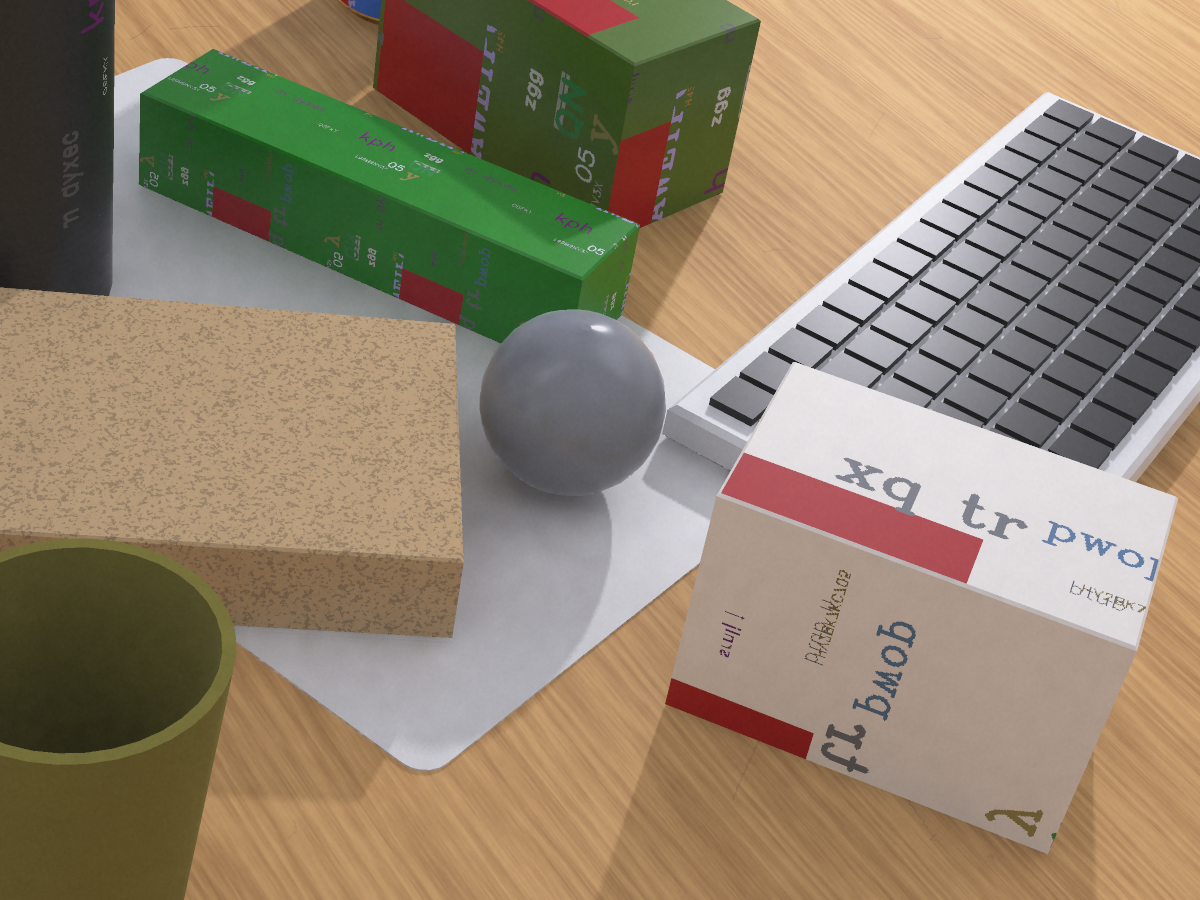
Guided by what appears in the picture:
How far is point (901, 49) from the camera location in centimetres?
91.6

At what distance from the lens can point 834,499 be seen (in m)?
0.54

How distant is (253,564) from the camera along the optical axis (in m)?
0.56

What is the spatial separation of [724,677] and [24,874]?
203mm

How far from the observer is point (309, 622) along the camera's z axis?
579mm

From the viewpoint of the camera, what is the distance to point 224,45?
82.8 cm

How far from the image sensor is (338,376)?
0.62 m

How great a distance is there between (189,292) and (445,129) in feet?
0.48

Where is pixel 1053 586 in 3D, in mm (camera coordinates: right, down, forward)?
(114, 34, 524)

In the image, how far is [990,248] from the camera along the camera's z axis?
0.76 m

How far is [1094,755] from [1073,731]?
0.07 m

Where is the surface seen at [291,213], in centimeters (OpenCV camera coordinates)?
(-10.6, -8.1, 71.3)

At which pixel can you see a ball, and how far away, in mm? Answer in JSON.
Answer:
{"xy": [572, 402], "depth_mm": 606}

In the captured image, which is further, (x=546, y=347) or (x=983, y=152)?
(x=983, y=152)

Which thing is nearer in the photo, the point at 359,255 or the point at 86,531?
the point at 86,531

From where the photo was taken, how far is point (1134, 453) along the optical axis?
26.89 inches

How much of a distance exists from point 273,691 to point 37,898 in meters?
0.13
